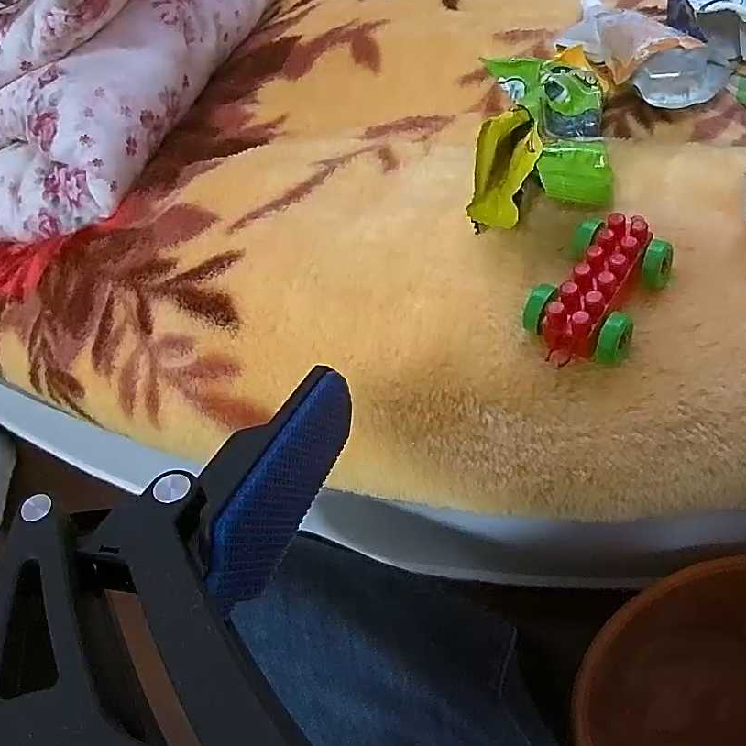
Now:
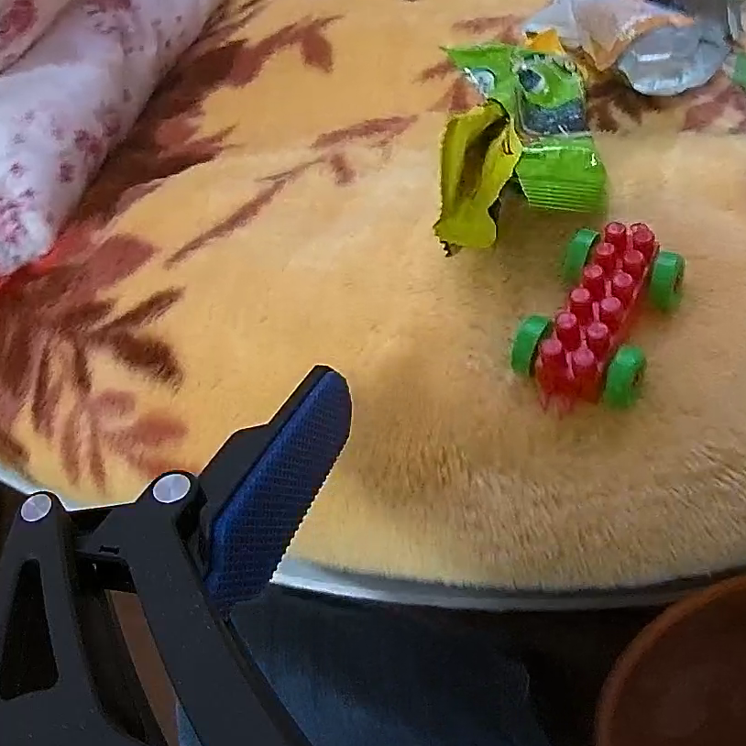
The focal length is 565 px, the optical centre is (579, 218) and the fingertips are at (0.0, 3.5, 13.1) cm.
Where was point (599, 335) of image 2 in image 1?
[595, 301]
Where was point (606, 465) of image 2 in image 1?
[594, 411]
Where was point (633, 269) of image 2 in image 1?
[628, 252]
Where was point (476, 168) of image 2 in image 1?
[504, 162]
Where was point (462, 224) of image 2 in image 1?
[490, 208]
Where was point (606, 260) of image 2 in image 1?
[606, 243]
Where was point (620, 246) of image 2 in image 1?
[619, 232]
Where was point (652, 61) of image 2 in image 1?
[663, 79]
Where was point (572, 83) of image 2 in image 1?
[591, 95]
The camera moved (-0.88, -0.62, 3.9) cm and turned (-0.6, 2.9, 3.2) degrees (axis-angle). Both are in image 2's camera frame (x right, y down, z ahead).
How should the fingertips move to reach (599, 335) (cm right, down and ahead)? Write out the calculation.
Match in image 1: (595, 301)
Lens distortion: small
With the camera's turn undone = (595, 301) rotated by (0.6, -2.9, -3.2) degrees = (571, 295)
Disparity in y = 295 - 335 = -40 px
Pixels from centre = 295 - 218 = 77 px
Depth = (focal length * move down - pixels from centre * move ahead) / disparity = (565 * (-0.62) - 77 * 3.9) / (-40) = (-350.3 - 300.3) / (-40) = -650.6 / (-40) = 16.3 cm
Right of the camera = (x - centre x) * depth / focal length = (599 - 579) * 16.3 / 565 = 0.6 cm
Down from the camera = (y - centre y) * depth / focal length = (335 - 218) * 16.3 / 565 = 3.4 cm
Offset = (right, down, depth) - fingertips = (0.6, 3.4, 16.3) - (0.0, 3.5, 13.1) = (0.6, -0.1, 3.2) cm
Would closing now pinch that exact spot? no
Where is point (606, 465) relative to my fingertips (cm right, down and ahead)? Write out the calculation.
Match in image 1: (594, 411)
Lens distortion: too large to triangulate
Depth ≈ 15.7 cm
Right of the camera ≈ 0.8 cm
Down from the camera ≈ 7.4 cm
Offset = (right, down, depth) - fingertips = (0.8, 7.4, 15.7) - (0.0, 3.5, 13.1) = (0.8, 3.9, 2.6) cm
Would closing now pinch that exact spot? no
